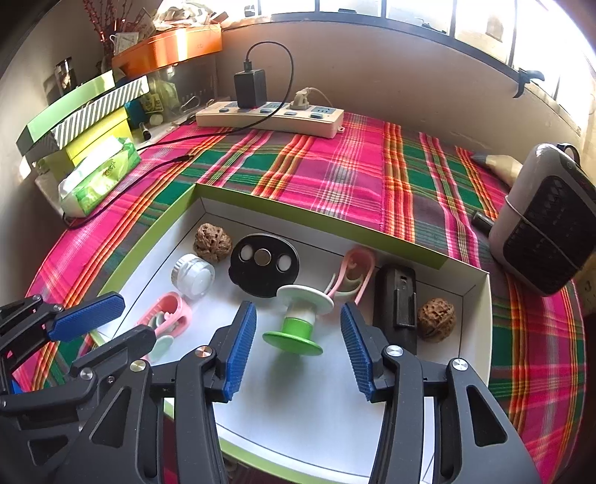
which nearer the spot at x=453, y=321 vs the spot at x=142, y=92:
the spot at x=453, y=321
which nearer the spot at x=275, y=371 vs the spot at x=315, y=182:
the spot at x=275, y=371
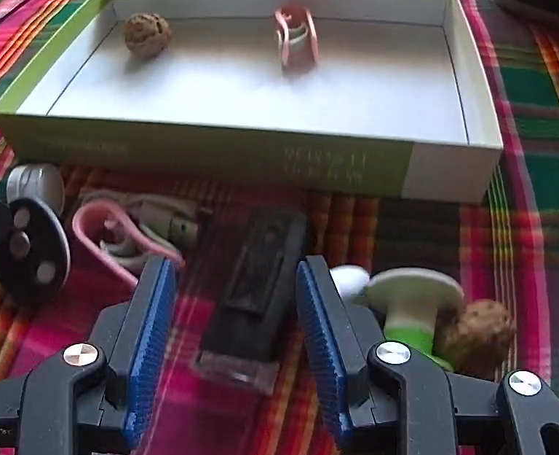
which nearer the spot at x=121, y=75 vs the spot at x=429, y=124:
the spot at x=429, y=124
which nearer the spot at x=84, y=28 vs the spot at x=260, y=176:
the spot at x=260, y=176
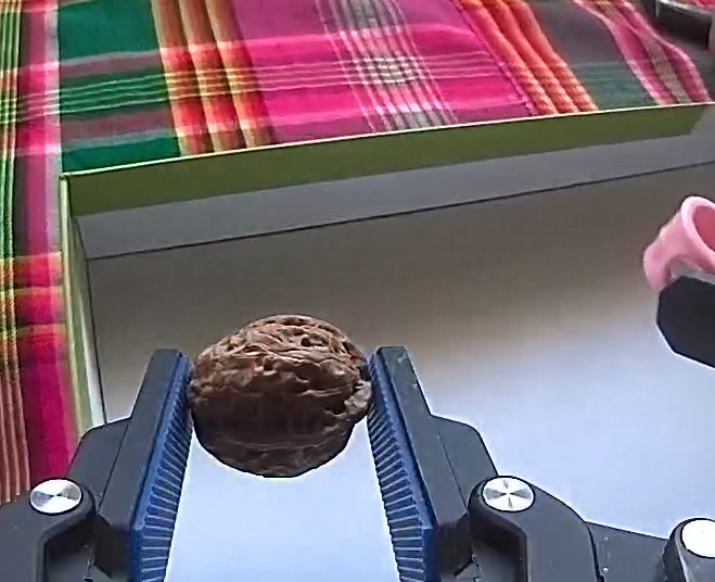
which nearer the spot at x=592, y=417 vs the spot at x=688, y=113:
the spot at x=592, y=417
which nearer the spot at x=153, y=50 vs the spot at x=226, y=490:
the spot at x=226, y=490
